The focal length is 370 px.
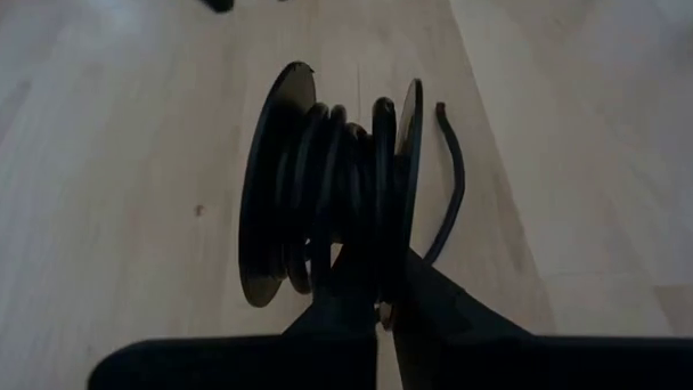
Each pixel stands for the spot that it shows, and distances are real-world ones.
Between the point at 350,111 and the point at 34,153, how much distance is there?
168 millimetres

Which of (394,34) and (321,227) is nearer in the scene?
(321,227)

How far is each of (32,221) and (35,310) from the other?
4.5 cm

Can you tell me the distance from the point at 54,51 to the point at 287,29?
0.491 feet

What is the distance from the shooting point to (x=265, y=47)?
227 millimetres

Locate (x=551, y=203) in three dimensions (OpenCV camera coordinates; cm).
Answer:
(9.2, 0.4, 16.4)

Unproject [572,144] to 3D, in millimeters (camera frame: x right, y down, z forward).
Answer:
(112, -25, 179)

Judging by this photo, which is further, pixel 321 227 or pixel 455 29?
pixel 455 29

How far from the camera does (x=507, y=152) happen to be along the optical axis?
0.179m

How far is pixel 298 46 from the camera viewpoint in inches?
8.92

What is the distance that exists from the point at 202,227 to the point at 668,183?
21.4 cm

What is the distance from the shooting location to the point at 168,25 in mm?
243

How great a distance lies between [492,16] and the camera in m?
0.232

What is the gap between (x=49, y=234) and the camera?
0.169m

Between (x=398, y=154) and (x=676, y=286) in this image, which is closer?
(x=398, y=154)

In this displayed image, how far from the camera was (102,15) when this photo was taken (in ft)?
0.830

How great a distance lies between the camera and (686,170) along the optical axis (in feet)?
0.554

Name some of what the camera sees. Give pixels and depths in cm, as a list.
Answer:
- spool (327,200): 8.7 cm
